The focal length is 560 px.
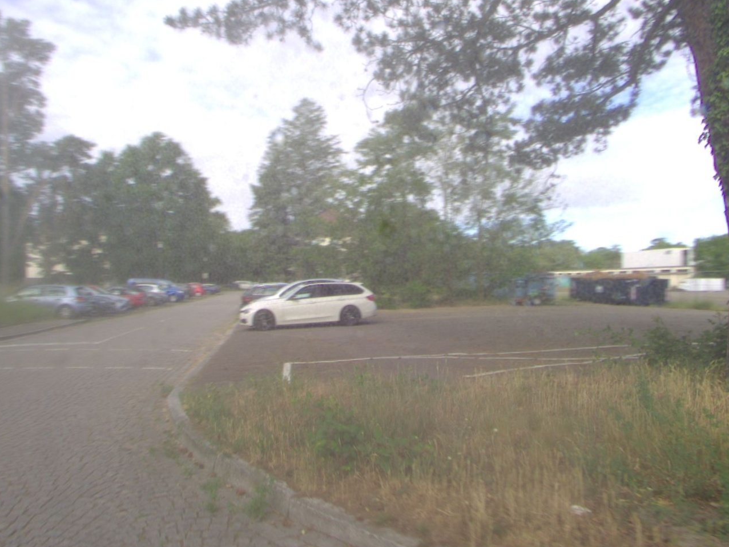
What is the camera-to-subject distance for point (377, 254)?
26958 mm

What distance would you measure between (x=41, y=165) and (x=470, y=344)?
68.3 meters

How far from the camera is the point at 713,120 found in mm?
6137

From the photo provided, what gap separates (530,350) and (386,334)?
15.3 ft

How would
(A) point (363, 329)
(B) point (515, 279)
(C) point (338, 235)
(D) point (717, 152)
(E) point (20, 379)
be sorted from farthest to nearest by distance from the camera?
(B) point (515, 279)
(C) point (338, 235)
(A) point (363, 329)
(E) point (20, 379)
(D) point (717, 152)

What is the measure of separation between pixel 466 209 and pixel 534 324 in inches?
574

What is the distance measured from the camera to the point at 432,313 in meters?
23.1

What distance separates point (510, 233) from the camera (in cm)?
2649

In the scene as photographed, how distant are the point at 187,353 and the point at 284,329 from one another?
5.65m

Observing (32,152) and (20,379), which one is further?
(32,152)

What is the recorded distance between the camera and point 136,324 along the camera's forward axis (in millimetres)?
20252

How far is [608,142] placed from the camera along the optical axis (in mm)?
12076

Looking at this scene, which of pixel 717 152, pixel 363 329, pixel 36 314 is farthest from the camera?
pixel 36 314

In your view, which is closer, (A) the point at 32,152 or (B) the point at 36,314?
(B) the point at 36,314

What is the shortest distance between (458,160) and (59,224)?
58.2 metres

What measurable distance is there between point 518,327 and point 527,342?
351 cm

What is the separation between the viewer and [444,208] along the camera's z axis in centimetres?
2990

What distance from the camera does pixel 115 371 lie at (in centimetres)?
946

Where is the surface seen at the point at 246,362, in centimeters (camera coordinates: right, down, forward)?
(-226, 163, 1060)

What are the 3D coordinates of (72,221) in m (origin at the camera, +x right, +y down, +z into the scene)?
(-37.00, -6.34, 69.51)

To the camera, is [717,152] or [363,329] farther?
[363,329]

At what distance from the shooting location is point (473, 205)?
2934cm

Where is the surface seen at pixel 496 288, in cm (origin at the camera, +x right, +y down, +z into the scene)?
(710, 78, 3057)
